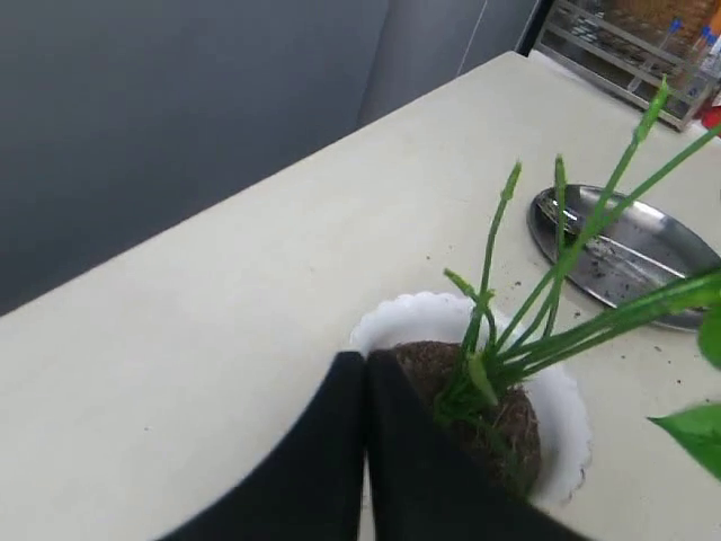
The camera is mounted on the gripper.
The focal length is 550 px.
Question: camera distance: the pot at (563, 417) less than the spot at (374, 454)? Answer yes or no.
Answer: No.

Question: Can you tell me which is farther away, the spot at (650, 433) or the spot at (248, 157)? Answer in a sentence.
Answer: My answer is the spot at (248, 157).

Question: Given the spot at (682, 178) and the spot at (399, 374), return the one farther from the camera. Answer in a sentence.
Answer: That would be the spot at (682, 178).

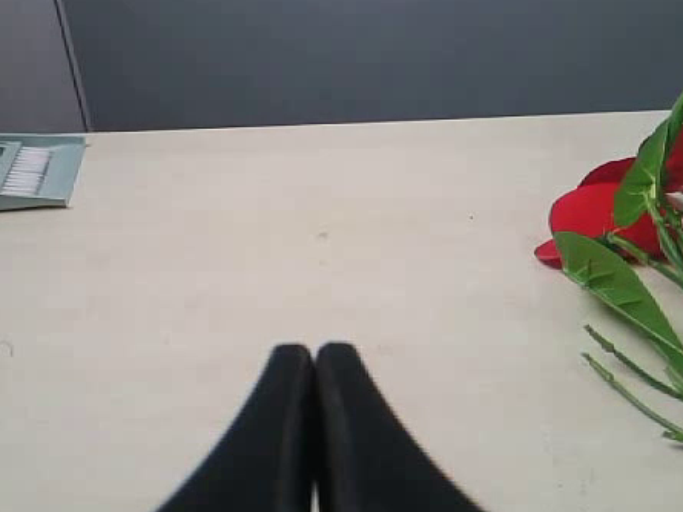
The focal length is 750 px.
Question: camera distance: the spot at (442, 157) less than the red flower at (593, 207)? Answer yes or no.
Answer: No.

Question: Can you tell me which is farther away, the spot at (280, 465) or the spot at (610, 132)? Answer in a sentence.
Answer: My answer is the spot at (610, 132).

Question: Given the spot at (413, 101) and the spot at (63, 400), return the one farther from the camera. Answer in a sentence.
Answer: That would be the spot at (413, 101).

